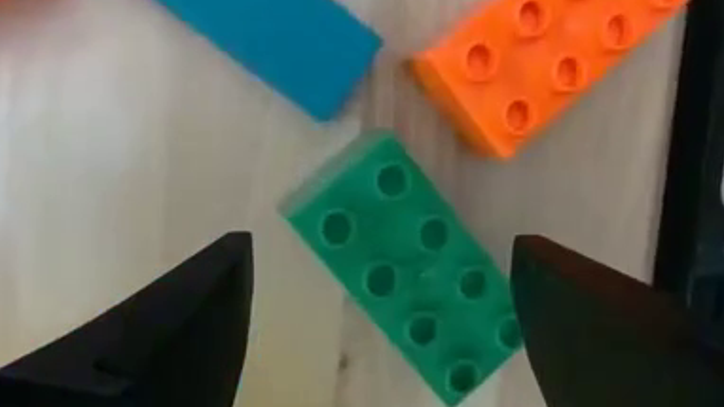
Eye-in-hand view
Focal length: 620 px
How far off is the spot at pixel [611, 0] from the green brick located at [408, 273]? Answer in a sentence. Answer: My estimate is 81 mm.
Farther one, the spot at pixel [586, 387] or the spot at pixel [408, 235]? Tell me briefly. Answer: the spot at pixel [408, 235]
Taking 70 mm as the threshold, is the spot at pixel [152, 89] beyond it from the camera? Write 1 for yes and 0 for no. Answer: 1
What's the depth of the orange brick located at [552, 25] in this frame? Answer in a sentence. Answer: It's about 146 mm away.
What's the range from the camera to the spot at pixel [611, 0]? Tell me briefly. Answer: Around 148 mm.
